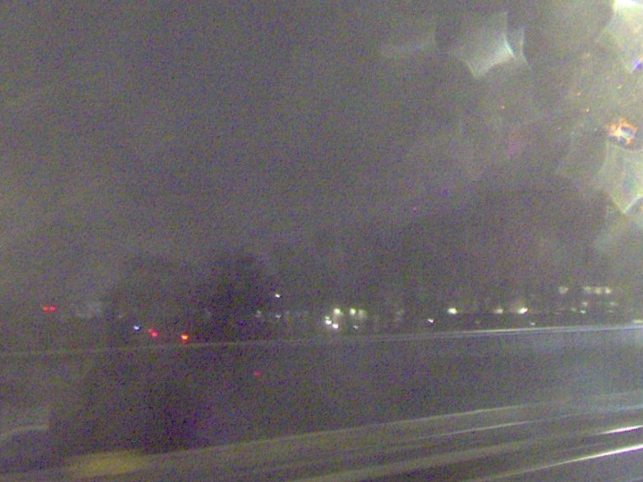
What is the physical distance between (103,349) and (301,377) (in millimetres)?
1701

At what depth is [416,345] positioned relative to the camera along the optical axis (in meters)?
7.26

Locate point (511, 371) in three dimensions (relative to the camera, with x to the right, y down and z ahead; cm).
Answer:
(174, 116, 816)

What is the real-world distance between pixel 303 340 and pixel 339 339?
0.37 metres

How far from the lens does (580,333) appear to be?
870cm

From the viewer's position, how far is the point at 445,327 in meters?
7.77

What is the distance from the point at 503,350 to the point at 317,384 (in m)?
2.23

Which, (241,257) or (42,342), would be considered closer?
(42,342)

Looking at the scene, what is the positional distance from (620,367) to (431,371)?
2.72 metres

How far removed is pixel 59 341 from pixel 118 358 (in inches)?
16.8

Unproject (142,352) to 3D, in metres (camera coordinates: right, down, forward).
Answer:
(-1.15, 0.69, 5.66)

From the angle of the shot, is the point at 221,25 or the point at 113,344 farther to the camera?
the point at 113,344

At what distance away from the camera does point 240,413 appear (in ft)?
260

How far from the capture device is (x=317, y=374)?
6586 mm

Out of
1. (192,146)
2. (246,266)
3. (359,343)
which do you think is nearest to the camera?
(192,146)

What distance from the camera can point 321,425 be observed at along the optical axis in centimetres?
7327

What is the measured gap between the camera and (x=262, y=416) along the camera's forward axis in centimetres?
7688

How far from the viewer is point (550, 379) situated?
27.6 ft

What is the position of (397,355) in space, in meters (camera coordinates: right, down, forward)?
(0.61, 0.90, 7.19)

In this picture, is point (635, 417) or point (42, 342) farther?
point (635, 417)

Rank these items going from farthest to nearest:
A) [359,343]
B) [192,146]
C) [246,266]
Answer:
1. [246,266]
2. [359,343]
3. [192,146]

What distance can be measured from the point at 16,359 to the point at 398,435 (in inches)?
2542

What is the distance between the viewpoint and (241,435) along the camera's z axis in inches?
2602
